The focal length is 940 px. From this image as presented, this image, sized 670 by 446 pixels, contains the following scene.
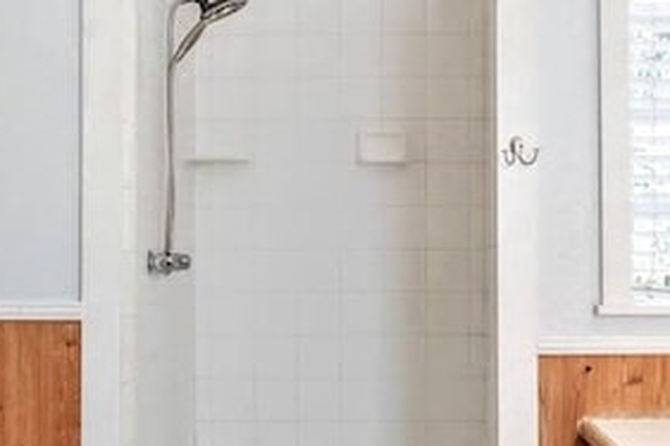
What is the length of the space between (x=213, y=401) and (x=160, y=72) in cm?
103

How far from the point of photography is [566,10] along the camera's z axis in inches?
85.5

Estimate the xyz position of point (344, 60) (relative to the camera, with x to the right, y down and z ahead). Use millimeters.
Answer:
(33, -502, 2912)

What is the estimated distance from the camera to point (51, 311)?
7.17ft

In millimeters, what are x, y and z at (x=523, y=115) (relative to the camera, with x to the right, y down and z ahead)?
(437, -248, 2147)

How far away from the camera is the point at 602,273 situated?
214cm

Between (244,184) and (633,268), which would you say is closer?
(633,268)

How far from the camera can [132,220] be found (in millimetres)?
2240

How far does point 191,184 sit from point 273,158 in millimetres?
260

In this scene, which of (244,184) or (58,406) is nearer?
(58,406)

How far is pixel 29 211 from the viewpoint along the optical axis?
2.21 metres

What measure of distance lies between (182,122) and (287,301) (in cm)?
63

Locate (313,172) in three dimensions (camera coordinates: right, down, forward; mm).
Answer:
(-63, -154, 2904)

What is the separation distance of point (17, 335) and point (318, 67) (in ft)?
4.05

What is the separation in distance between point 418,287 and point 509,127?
86 centimetres

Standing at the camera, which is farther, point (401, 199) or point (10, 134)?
point (401, 199)

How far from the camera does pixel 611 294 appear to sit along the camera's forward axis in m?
2.13

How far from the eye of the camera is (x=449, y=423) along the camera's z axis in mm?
2879

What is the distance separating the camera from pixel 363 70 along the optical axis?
2908 millimetres

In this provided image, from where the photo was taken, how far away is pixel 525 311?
84.1 inches

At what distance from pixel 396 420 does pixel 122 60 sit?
4.53ft
